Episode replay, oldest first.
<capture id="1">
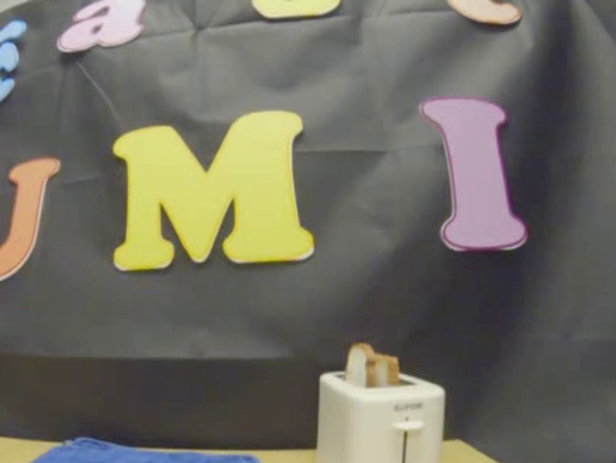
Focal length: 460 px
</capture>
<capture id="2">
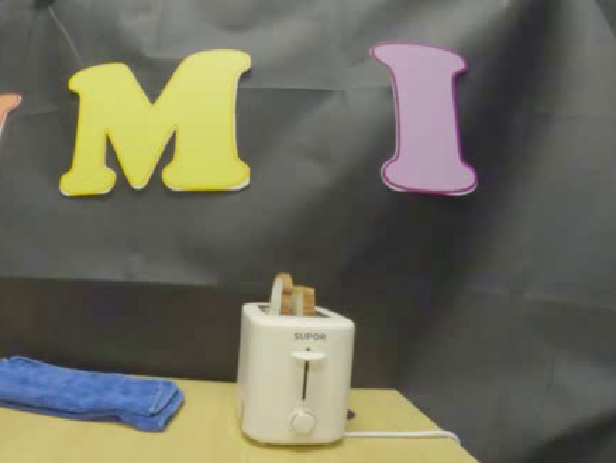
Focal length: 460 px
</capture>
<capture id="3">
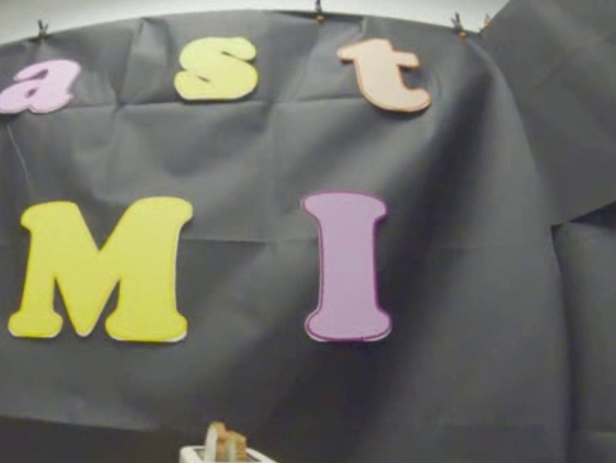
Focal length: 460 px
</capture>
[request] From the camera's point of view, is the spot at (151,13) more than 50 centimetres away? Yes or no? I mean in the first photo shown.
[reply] yes
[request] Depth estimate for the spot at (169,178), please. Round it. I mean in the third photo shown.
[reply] The spot at (169,178) sits about 90 centimetres away.
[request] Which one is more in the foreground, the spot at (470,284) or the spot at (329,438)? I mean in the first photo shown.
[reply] That would be the spot at (329,438).
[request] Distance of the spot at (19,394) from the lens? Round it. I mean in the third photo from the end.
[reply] I'd estimate 68 centimetres.
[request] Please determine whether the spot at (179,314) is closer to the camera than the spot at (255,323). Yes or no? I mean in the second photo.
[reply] no
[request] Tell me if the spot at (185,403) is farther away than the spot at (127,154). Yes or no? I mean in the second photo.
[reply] no
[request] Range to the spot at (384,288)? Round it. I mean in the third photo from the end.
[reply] The camera is 73 centimetres from the spot at (384,288).
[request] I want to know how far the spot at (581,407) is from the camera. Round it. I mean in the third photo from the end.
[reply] The camera is 64 centimetres from the spot at (581,407).
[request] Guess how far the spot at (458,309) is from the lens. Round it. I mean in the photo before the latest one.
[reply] About 71 centimetres.
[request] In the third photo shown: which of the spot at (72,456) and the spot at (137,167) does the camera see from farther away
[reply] The spot at (137,167) is the farther one.
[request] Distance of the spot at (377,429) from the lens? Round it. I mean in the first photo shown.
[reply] Its depth is about 47 centimetres.
